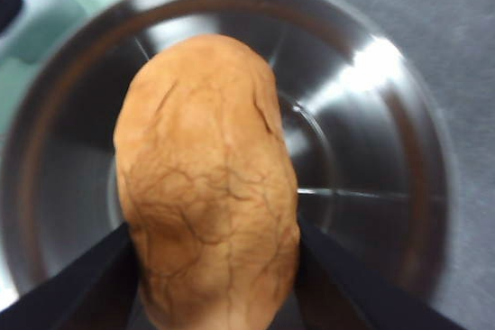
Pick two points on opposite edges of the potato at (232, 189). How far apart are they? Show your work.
True size ≈ 4.5 cm
Opposite edges: (123, 213), (295, 176)
Size in the image = √((295 − 123)² + (213 − 176)²) = 176 px
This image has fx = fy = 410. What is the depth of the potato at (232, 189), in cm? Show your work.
Distance from the camera = focal length × true size / size in the image = 410 × 4.5 / 176 = 10.5 cm
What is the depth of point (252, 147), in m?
0.099
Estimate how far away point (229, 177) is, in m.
0.096
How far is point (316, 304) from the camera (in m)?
0.095
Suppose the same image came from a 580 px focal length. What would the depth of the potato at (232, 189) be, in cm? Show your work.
Distance from the camera = focal length × true size / size in the image = 580 × 4.5 / 176 = 14.8 cm
